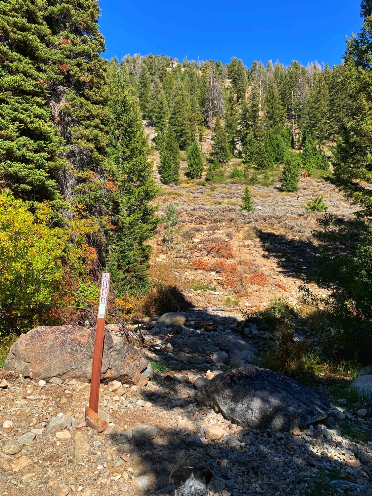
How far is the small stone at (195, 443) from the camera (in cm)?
379.9
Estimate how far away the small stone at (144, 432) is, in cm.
393.9
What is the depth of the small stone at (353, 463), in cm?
339.5
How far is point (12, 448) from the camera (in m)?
3.373
